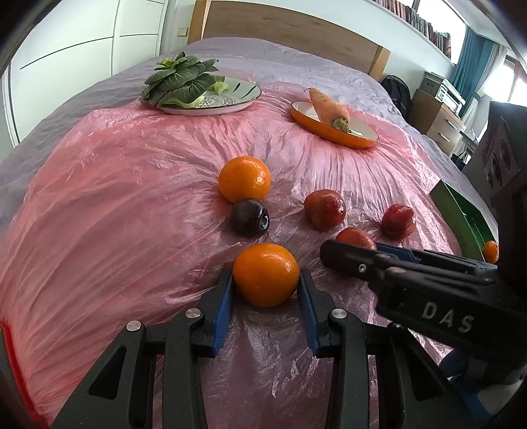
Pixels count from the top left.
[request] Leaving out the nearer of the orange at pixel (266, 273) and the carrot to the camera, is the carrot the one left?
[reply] Yes
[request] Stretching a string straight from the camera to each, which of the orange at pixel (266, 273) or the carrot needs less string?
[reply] The orange
